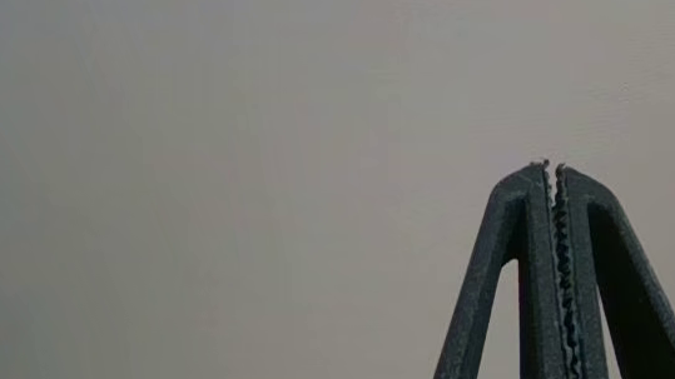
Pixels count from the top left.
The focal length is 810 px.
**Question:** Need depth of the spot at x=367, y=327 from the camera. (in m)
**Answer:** The camera is 0.647 m from the spot at x=367, y=327.

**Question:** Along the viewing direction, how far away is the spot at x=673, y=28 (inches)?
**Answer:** About 19.1 in from the camera.

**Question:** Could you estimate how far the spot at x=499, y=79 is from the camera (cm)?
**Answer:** 51.6 cm from the camera.

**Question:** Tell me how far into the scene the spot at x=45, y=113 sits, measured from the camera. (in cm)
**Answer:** It's 55.7 cm away.

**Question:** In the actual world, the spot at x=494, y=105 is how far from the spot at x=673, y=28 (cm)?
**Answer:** Around 12.5 cm.

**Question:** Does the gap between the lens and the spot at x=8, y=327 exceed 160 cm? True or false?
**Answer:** false

